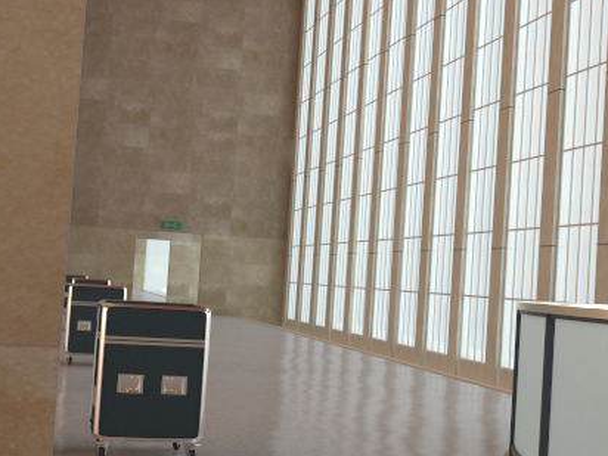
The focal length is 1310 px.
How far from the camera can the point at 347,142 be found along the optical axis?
50675 mm

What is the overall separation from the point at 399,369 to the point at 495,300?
4.17 metres

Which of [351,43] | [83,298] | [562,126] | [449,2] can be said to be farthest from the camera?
[351,43]

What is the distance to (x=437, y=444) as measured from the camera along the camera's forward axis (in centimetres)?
1551

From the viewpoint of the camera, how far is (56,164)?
673 centimetres

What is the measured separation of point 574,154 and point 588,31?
2653 mm

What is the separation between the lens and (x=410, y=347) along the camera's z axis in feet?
130

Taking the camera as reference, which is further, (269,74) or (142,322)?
(269,74)

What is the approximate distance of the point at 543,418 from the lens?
39.6 ft

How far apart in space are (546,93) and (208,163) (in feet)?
108

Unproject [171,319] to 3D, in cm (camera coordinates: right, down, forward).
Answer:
(-128, 90, 1295)

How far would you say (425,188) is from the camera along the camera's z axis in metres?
38.9

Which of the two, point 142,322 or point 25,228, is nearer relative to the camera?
point 25,228

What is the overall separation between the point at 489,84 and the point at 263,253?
2875 centimetres

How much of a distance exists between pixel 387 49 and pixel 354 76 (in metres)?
5.26

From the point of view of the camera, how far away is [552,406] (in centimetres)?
1190

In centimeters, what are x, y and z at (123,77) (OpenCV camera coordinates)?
(-822, -689, 6053)

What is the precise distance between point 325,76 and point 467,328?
2294cm

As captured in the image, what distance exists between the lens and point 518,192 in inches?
1229

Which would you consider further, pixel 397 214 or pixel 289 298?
pixel 289 298

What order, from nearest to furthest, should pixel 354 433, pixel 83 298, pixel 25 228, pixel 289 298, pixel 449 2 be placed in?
1. pixel 25 228
2. pixel 354 433
3. pixel 83 298
4. pixel 449 2
5. pixel 289 298

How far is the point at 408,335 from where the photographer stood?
132ft

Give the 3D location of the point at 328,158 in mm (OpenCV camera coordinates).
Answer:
(1031, -2878, 54226)
